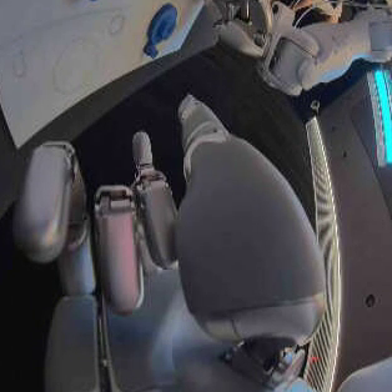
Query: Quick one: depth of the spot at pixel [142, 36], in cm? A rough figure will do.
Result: 20 cm
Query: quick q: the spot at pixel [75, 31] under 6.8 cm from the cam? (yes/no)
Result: no
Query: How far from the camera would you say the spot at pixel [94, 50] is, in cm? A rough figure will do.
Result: 14 cm
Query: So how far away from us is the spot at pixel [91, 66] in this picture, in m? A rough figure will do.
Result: 0.16 m
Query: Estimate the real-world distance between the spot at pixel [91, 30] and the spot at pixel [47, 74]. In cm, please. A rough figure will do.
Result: 6 cm
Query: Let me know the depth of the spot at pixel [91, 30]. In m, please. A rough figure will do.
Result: 0.12 m
